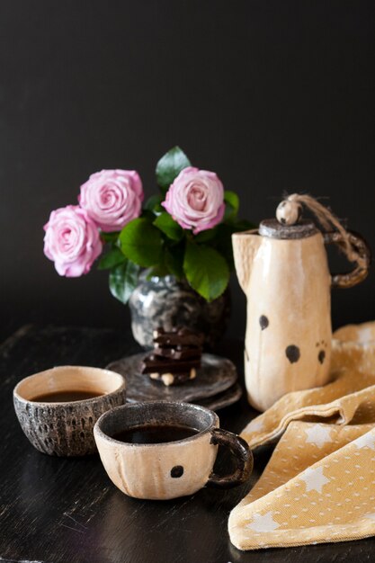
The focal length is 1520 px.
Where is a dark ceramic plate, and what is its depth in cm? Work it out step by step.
Position in the image: (188, 391)
Edges: (107, 368), (239, 389)
Span in pixels = sqrt((239 - 107)^2 + (389 - 368)^2) = 134 px
Physical span ≈ 14.0 cm
Distance = focal length * physical span / span in pixels = 1520 * 14.0 / 134 = 158.8 cm
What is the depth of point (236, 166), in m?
2.065
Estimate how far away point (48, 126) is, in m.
2.116
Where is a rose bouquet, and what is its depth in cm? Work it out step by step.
Position in the image: (148, 227)
Edges: (46, 233), (249, 224)
Span in pixels = sqrt((249 - 46)^2 + (233 - 224)^2) = 203 px
Physical span ≈ 21.8 cm
Distance = focal length * physical span / span in pixels = 1520 * 21.8 / 203 = 163.2 cm
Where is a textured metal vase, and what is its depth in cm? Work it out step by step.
Position in the image: (175, 309)
Edges: (129, 303), (228, 317)
Span in pixels = sqrt((228 - 129)^2 + (317 - 303)^2) = 100 px
Physical span ≈ 11.0 cm
Distance = focal length * physical span / span in pixels = 1520 * 11.0 / 100 = 167.2 cm
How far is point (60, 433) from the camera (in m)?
1.446
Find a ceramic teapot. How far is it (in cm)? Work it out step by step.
Position in the image: (289, 304)
Edges: (269, 406), (299, 221)
Span in pixels = sqrt((299 - 269)^2 + (406 - 221)^2) = 187 px
Physical span ≈ 19.0 cm
Distance = focal length * physical span / span in pixels = 1520 * 19.0 / 187 = 154.4 cm
